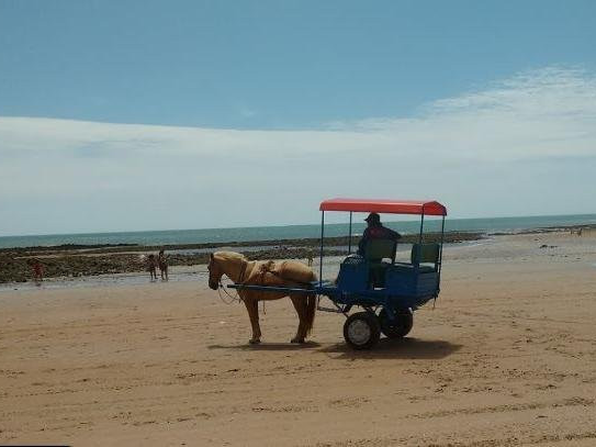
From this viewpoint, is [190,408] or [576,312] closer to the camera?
[190,408]

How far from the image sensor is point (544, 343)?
35.9 feet

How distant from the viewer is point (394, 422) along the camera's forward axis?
695 cm

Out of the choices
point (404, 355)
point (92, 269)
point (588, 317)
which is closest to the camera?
point (404, 355)

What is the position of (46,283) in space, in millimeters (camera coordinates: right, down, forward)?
(-12206, 2933, 32788)

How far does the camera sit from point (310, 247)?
6234 centimetres

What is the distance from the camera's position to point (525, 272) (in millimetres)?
26194

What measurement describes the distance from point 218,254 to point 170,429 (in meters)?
6.28

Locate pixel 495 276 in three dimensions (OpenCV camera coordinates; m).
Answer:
(7.46, 1.99, 25.35)

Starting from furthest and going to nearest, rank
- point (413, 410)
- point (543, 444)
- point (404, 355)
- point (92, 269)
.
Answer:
point (92, 269)
point (404, 355)
point (413, 410)
point (543, 444)

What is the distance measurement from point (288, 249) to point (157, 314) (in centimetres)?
4068

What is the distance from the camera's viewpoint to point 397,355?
1066cm

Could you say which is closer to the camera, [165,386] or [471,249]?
[165,386]

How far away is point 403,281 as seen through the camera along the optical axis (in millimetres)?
10994

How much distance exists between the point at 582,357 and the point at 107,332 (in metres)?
9.51

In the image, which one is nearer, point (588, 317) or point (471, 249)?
point (588, 317)

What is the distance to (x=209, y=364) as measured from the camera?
10410 millimetres

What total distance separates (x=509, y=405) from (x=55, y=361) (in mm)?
7371

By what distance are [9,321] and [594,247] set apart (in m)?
38.5

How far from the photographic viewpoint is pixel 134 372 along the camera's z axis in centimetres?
993

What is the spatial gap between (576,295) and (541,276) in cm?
728

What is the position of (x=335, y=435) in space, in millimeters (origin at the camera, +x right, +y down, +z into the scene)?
(365, 2072, 6579)

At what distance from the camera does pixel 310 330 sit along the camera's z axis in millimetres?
12256
